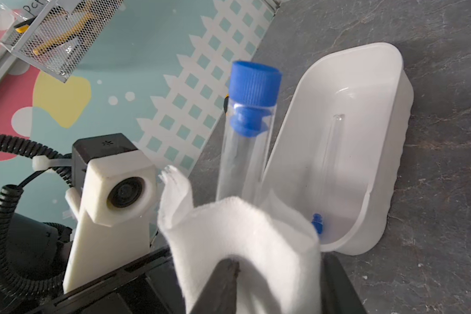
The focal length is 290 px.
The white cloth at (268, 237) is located 1 inch from the end effector's fingertips.
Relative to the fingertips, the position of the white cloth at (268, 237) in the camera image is higher.
